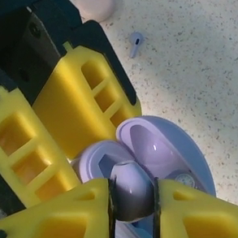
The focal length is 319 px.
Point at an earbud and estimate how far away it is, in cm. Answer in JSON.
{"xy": [132, 192], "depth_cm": 8.3}
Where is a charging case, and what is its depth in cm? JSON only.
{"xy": [165, 157], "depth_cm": 11.5}
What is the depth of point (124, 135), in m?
0.12
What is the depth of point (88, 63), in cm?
12.1
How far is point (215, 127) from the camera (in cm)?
35.2
